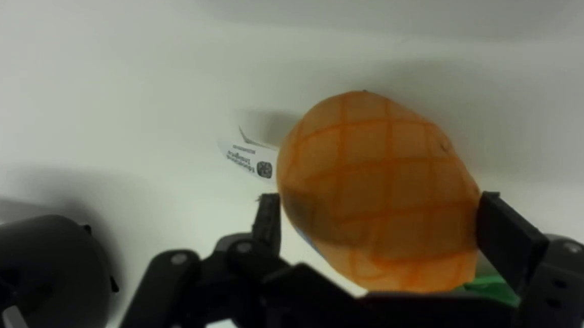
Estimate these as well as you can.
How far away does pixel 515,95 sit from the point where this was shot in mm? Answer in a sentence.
The estimated depth of pixel 515,95 from the camera is 187 millimetres.
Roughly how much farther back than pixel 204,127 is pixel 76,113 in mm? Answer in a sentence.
The extra depth of pixel 76,113 over pixel 204,127 is 43 millimetres.
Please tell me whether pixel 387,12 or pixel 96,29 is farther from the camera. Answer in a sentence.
For pixel 387,12 versus pixel 96,29, the deeper object is pixel 96,29.
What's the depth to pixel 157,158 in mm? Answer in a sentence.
Pixel 157,158 appears at a camera distance of 279 millimetres.
